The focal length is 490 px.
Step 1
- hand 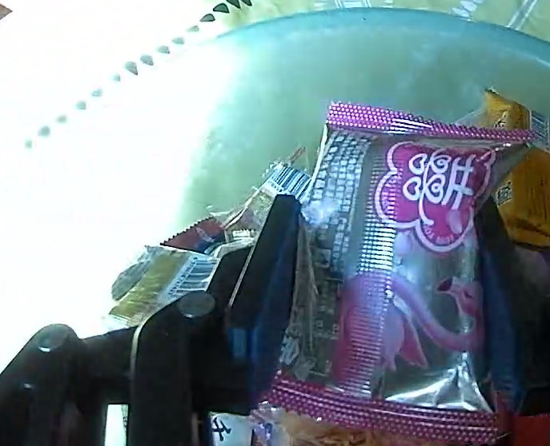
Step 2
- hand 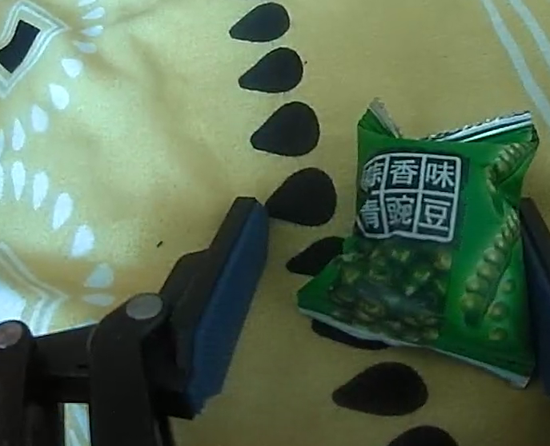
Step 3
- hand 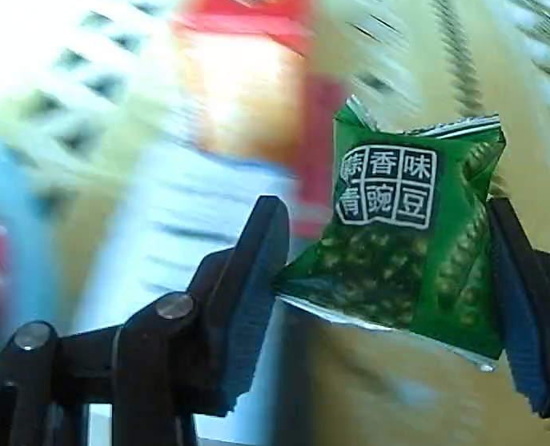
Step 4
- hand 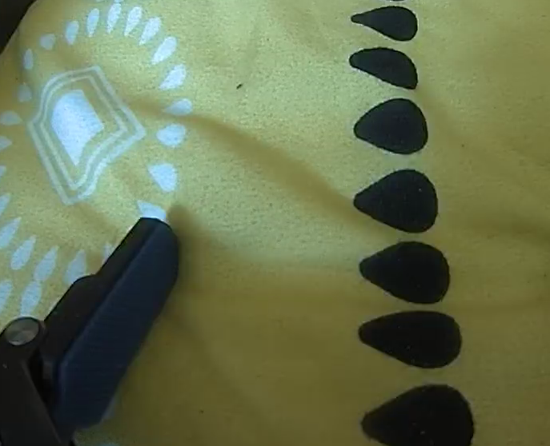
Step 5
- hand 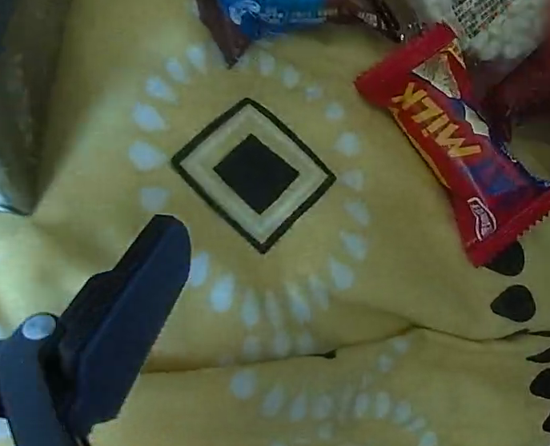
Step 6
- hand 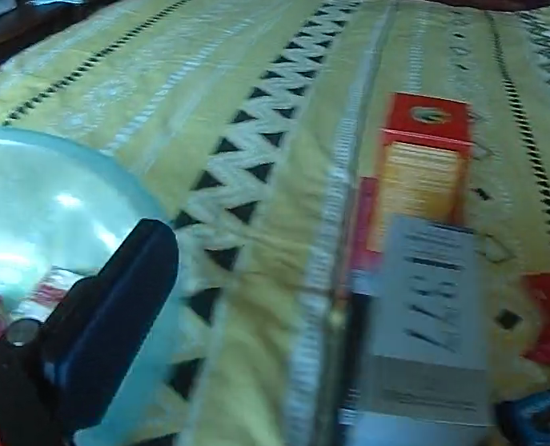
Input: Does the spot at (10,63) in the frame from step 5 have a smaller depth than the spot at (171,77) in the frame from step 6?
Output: yep
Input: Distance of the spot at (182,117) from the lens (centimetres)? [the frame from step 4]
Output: 12.7
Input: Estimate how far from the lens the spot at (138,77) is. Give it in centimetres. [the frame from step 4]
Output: 13.7
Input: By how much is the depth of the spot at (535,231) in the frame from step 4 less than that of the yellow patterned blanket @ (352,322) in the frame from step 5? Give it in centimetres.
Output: 5.7
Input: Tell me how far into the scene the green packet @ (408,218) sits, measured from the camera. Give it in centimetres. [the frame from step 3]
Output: 9.8
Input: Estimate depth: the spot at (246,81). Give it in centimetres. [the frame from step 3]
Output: 28.7
